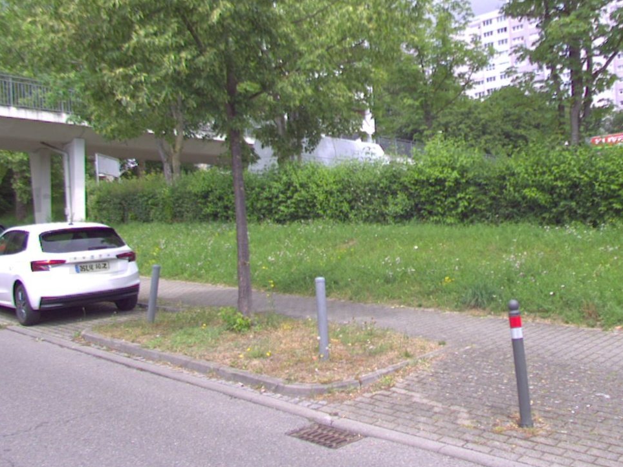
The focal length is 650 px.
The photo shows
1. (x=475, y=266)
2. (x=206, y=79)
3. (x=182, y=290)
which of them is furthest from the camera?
(x=182, y=290)

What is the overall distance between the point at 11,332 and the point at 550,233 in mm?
8595

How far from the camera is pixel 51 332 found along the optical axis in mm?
9443

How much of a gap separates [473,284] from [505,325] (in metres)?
1.50

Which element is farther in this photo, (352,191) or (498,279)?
(352,191)

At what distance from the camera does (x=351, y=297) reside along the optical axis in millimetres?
10131

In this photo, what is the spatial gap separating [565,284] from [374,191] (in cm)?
664

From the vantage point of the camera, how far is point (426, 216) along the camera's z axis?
13.6 meters

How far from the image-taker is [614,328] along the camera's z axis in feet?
23.3

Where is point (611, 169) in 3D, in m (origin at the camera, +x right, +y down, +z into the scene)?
(5.18, -1.08, 10.67)

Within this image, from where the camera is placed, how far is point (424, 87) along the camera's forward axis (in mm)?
14480

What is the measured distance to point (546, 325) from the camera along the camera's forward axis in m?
7.52

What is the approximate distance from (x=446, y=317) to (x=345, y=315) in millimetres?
1375

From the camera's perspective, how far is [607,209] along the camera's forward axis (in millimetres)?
10829

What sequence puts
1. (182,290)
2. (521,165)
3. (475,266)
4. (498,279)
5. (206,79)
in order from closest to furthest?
(206,79), (498,279), (475,266), (521,165), (182,290)

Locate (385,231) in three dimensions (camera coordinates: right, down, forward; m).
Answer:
(1.55, -0.04, 13.21)

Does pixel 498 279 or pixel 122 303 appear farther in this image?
pixel 122 303

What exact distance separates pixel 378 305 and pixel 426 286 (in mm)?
783

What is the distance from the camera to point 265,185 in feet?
56.2

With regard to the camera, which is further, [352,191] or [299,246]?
[352,191]

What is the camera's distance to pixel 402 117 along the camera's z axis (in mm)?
15001

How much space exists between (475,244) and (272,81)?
5.01 meters

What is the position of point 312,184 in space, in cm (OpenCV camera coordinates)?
(6, -116, 1581)
